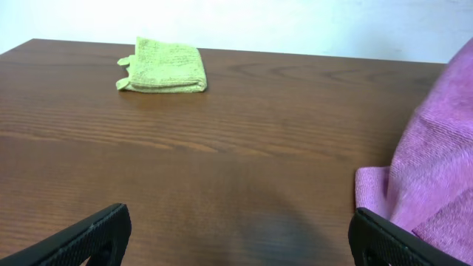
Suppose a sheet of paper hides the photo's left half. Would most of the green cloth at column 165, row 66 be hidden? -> yes
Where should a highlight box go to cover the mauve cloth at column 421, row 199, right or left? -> right
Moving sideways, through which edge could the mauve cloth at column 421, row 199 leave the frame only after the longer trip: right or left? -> left
